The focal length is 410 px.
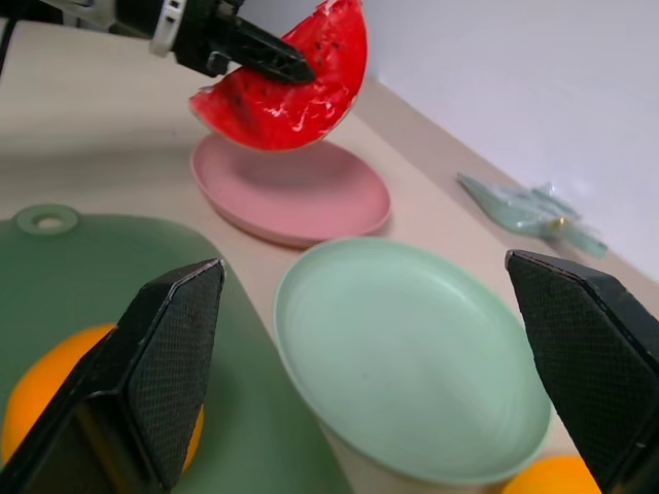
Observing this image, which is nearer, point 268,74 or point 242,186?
point 268,74

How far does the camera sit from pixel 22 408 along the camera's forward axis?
0.15 meters

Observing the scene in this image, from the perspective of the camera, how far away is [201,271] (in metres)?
0.09

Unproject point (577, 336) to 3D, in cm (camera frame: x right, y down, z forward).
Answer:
(4.7, 1.7, 7.5)

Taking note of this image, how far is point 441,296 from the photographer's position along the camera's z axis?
13.65 inches

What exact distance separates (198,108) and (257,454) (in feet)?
0.85

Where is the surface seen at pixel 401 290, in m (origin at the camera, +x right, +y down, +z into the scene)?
(0.063, 0.037, 0.337)

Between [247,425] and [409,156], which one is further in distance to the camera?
[409,156]

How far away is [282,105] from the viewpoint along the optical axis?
0.33m

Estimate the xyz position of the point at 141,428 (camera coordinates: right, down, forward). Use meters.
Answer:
(-0.027, 0.027, 0.060)

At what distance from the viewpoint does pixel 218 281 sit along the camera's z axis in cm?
9.8

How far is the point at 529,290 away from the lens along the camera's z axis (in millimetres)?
92

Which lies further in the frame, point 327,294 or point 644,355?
point 327,294

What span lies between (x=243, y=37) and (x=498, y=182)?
0.45 m

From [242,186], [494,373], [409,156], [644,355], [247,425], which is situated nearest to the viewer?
[644,355]

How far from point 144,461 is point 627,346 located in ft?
0.25

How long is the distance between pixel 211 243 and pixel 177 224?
1.30 inches

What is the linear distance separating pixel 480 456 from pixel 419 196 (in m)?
0.32

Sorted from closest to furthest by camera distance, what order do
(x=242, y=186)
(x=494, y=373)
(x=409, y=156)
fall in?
(x=494, y=373) < (x=242, y=186) < (x=409, y=156)

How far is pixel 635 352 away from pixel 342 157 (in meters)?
0.43

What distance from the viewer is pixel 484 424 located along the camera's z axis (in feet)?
0.82

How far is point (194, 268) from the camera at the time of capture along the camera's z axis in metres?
0.09

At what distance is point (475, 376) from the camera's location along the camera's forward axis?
28.5cm
